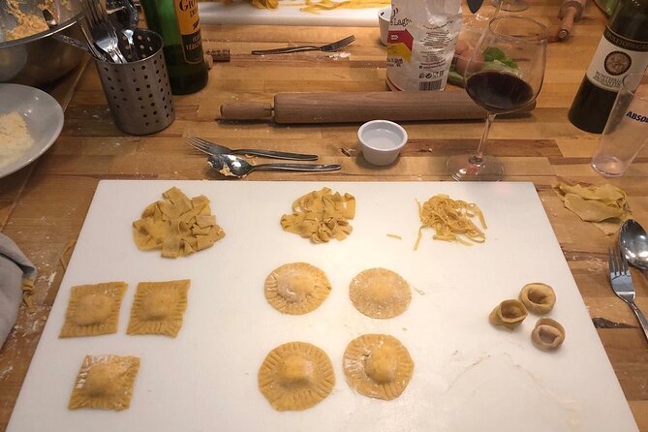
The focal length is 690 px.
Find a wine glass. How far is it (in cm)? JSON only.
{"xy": [502, 83], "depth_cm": 84.5}
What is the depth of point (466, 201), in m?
0.888
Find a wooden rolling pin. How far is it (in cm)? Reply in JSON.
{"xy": [357, 108], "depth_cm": 98.5}
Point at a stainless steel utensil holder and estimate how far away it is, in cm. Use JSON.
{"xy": [138, 86], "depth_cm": 91.7}
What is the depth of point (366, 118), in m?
0.996
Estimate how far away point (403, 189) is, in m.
0.899
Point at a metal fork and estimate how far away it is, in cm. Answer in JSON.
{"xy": [243, 151], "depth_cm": 95.4}
